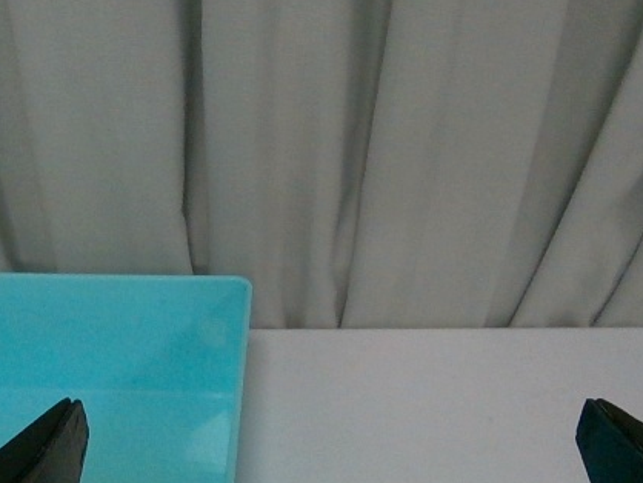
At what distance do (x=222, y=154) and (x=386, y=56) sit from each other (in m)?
0.130

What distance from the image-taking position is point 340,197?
1.569 ft

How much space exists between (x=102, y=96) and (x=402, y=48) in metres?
0.201

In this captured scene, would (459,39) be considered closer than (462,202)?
Yes

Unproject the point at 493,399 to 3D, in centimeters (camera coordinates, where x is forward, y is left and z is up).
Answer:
(47.8, -13.1, -12.2)

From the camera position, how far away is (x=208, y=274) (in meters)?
0.505

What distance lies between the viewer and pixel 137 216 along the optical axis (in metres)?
0.457

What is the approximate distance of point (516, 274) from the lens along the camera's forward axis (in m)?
0.527

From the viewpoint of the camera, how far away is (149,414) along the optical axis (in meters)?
0.434

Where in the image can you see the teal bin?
(83, 280)

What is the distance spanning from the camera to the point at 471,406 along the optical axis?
0.469m

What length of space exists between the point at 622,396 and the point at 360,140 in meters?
0.285

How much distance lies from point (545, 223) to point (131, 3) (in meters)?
0.347

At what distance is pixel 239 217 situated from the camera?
1.532 feet

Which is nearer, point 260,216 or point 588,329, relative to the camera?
point 260,216

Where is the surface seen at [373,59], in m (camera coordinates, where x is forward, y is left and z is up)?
(0.431, -0.034, 0.124)

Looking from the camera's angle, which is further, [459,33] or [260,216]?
[260,216]

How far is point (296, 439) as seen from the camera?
42.7 centimetres
